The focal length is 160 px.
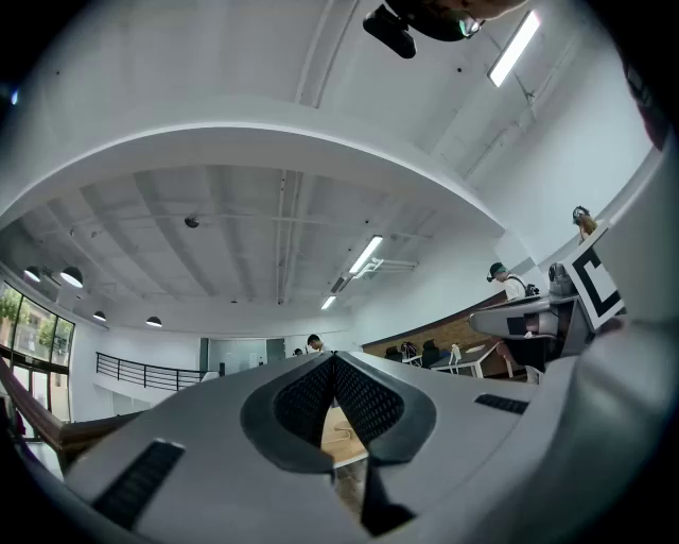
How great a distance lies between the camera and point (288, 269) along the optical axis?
3.62 metres

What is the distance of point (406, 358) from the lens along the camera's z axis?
127.18 inches

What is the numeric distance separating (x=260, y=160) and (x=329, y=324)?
5.69 m

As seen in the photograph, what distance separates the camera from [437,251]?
2800 millimetres

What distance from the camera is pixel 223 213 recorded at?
7.108 ft

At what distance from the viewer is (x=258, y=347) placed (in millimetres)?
5540

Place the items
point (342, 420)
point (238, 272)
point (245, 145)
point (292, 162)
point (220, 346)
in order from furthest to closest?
point (220, 346) → point (238, 272) → point (342, 420) → point (292, 162) → point (245, 145)

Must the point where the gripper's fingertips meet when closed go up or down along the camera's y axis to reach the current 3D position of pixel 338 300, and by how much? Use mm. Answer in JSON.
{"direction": "down", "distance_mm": 953}

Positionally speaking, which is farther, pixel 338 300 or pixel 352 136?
pixel 338 300

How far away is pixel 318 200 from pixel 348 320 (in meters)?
4.87

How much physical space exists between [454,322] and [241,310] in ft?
19.61

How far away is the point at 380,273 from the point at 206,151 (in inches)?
162.04

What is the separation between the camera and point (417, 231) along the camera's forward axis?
283.8 centimetres

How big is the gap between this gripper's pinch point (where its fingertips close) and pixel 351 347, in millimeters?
6191

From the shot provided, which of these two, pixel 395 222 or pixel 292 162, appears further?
pixel 395 222

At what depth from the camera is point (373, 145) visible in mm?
813

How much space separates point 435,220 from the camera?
2.60 meters

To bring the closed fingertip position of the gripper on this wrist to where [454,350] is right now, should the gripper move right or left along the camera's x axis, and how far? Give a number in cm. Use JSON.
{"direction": "right", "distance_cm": 151.6}

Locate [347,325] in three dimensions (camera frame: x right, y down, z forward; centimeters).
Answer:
(51.4, 207.5, 595.4)

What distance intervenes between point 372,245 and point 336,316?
160.36 inches

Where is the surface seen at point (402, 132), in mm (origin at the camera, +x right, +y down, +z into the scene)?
(859, -1758, 1518)

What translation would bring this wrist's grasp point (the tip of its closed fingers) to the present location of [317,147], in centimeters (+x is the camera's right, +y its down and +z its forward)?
(-8.6, -65.4, 53.5)

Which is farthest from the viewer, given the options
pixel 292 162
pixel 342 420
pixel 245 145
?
pixel 342 420

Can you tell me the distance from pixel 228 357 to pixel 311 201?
6.26 m

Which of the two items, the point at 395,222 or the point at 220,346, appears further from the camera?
the point at 220,346

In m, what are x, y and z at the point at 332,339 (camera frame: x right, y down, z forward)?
(-0.057, 2.462, 5.537)

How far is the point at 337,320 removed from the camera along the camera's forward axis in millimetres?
5924
